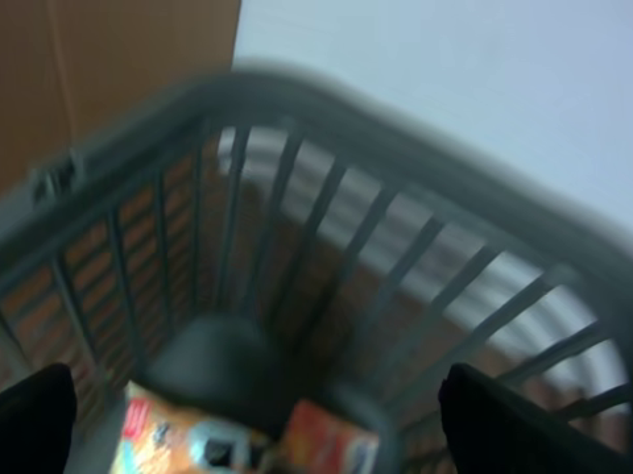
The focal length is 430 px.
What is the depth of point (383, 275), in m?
0.309
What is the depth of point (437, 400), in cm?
33.7
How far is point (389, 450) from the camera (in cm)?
37.1
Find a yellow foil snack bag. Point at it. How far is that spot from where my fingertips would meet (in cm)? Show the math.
Where the fingertips would meet: pixel (250, 389), depth ~ 9.5 cm
Yellow foil snack bag: pixel (177, 440), depth ~ 30.8 cm
Forward = object depth - fingertip depth = 30.8 - 9.5 = 21.3 cm
Right of the fingertips ~ -5.5 cm
Down from the fingertips ~ 11.3 cm
Total distance = sqrt(forward**2 + right**2 + down**2) = sqrt(21.3**2 + (-5.5)**2 + 11.3**2) = 24.7 cm
